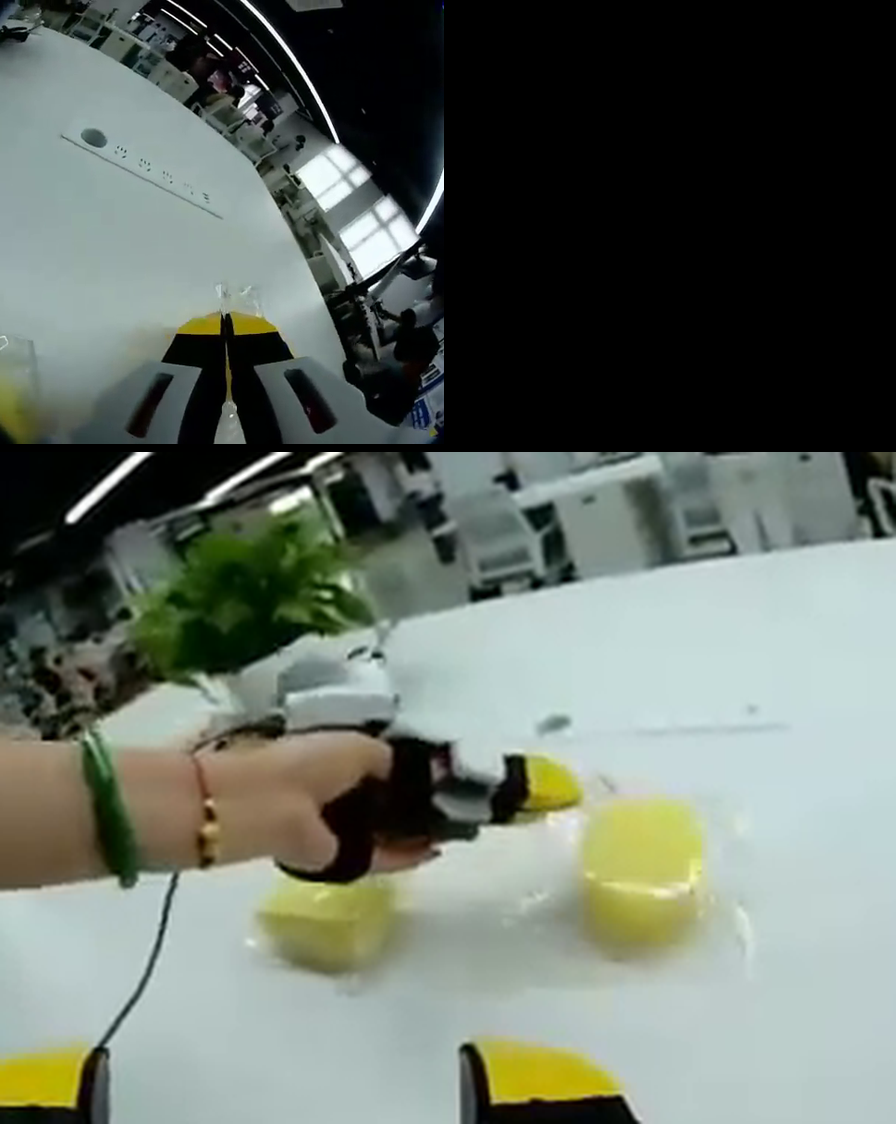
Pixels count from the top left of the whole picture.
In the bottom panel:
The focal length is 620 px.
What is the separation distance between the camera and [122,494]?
178.69 inches

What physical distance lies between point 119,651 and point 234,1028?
550.9 centimetres

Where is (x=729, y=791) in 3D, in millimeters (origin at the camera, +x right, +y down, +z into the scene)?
(218, 4, 444)

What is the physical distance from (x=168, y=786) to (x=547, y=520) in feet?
11.157

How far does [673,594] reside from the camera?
894mm

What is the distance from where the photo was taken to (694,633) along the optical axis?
2.404 ft

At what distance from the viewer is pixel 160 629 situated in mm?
822

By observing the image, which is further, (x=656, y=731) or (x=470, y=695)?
(x=470, y=695)

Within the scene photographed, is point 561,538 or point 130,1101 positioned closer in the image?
point 130,1101

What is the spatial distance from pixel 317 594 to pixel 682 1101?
2.626ft

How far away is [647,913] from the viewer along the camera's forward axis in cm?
35.4

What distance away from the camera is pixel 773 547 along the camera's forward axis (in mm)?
2421

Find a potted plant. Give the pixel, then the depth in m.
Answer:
(255, 598), 0.805 m

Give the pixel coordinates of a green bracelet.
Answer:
(108, 804)

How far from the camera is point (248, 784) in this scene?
0.274 metres

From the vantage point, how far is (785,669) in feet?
1.881

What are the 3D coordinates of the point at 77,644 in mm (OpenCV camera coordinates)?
(-3267, -1319, 4786)

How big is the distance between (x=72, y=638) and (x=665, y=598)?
542.8 cm

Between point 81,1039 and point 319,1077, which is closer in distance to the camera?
point 319,1077
